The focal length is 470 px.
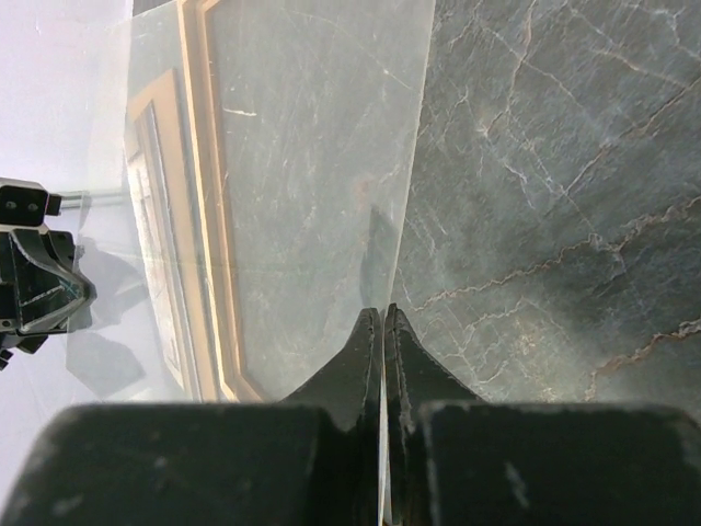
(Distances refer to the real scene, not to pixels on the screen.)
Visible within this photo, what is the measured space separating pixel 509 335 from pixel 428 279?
0.146 ft

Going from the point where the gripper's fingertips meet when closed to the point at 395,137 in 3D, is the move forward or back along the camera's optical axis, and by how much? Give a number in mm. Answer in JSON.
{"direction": "forward", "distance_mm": 46}

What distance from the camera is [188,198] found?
0.51m

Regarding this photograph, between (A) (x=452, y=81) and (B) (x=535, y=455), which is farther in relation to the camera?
(A) (x=452, y=81)

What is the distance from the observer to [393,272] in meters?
0.21

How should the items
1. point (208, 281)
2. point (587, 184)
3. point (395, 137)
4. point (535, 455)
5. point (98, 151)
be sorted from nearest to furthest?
point (535, 455) → point (587, 184) → point (395, 137) → point (208, 281) → point (98, 151)

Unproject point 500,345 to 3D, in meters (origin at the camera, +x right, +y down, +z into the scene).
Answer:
(0.053, 0.029, 0.162)

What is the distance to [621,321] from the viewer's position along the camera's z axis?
12.2 cm

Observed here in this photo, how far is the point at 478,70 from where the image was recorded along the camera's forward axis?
5.98 inches

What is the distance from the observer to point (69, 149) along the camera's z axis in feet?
2.88

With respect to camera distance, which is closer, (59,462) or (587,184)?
(59,462)

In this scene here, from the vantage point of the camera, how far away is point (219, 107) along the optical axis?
1.249 feet

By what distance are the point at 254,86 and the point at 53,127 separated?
65.9cm

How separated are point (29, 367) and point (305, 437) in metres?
1.08

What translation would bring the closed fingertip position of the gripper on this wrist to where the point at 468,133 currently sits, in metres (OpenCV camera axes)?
(0.029, -0.062, 0.011)

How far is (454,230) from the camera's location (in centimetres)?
17.4

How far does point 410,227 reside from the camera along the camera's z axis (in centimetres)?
19.7

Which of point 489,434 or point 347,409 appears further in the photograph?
point 347,409

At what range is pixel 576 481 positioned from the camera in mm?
29

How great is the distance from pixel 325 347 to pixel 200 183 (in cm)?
24.7

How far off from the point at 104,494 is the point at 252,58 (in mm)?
318

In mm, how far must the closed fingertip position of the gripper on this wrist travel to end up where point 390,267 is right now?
67

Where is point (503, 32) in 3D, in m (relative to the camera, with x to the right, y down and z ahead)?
(0.047, -0.071, 0.141)

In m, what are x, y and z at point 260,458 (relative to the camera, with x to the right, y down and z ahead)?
(-0.006, 0.013, 0.032)

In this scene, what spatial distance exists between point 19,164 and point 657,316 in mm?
1023

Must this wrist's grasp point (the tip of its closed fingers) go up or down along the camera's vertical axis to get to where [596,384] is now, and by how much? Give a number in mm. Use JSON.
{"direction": "down", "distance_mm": 18}

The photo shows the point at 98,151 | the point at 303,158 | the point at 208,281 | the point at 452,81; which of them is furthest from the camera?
the point at 98,151
